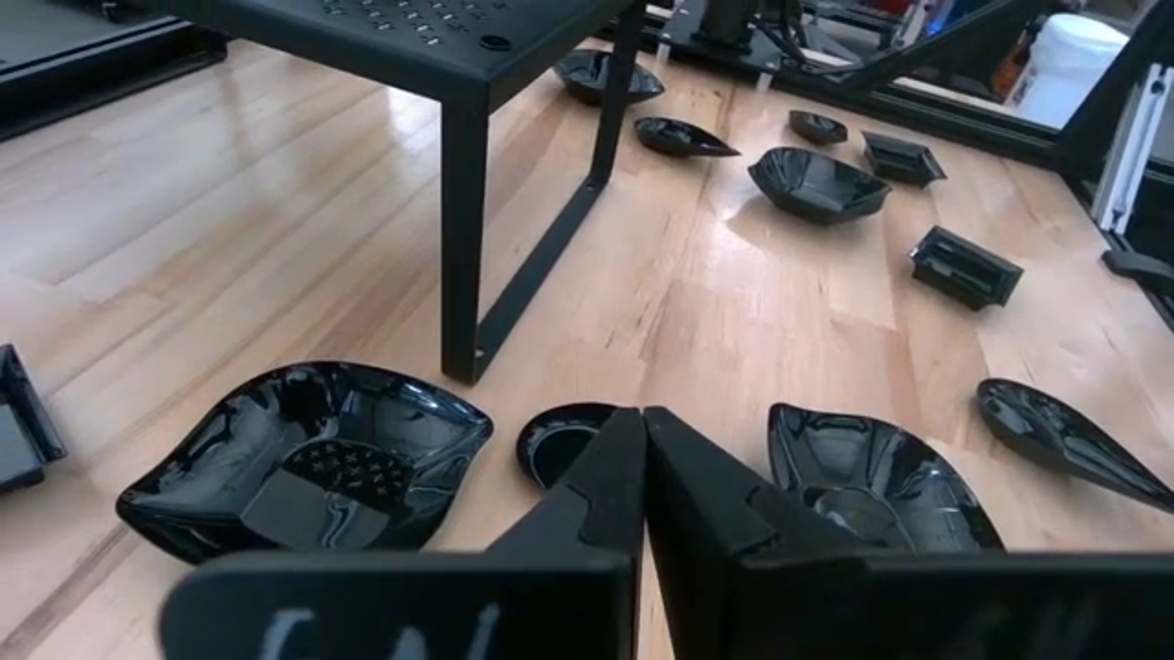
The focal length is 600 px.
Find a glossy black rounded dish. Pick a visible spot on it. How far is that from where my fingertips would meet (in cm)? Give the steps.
Where the fingertips would meet: pixel (646, 441), depth ~ 11.0 cm
Glossy black rounded dish: pixel (320, 464), depth ~ 20.1 cm
Ahead = object depth - fingertip depth = 20.1 - 11.0 = 9.1 cm
Right of the fingertips ~ -10.2 cm
Down from the fingertips ~ 2.4 cm
Distance = sqrt(ahead**2 + right**2 + down**2) = sqrt(9.1**2 + (-10.2)**2 + 2.4**2) = 13.9 cm
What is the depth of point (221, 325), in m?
0.261
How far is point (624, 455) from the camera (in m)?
0.082
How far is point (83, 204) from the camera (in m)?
0.304
